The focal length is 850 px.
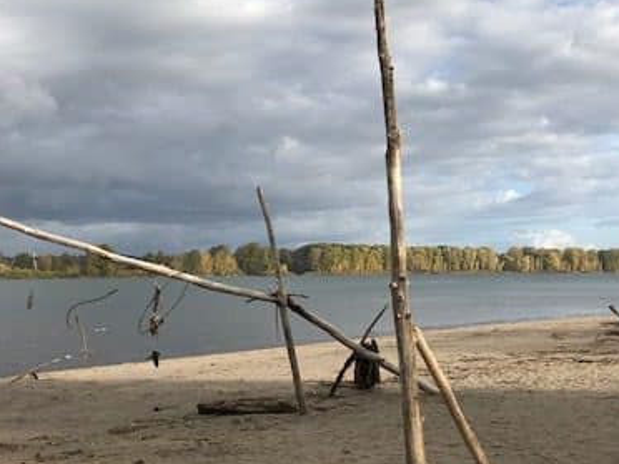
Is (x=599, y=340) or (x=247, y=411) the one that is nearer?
(x=247, y=411)

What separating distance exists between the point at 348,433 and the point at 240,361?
644 inches

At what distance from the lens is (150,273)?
10.8 metres

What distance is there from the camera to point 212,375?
77.6ft

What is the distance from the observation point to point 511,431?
12.0 metres

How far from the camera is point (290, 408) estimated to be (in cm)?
1474

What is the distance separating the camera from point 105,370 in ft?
90.1

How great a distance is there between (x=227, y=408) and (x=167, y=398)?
438 cm

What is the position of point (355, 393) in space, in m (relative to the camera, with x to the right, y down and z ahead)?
(0.92, 3.18, 16.86)

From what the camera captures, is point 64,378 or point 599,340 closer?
point 64,378

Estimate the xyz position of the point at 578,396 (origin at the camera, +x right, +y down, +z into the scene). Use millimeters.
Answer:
(4811, 2960, 14941)

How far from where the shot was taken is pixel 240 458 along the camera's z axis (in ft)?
36.3

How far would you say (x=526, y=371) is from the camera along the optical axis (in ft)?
64.3

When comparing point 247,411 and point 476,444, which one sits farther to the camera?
point 247,411

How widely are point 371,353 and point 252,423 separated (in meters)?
2.26

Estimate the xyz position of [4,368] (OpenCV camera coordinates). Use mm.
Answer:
(-10582, 4746, 31183)

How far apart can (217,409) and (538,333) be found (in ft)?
77.0

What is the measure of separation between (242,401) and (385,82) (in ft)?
30.6

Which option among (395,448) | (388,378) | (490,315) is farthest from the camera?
(490,315)

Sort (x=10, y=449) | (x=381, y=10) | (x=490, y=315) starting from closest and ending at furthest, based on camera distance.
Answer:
(x=381, y=10)
(x=10, y=449)
(x=490, y=315)

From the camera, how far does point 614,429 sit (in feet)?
38.5

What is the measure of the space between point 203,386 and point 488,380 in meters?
6.84

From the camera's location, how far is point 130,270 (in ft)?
37.0
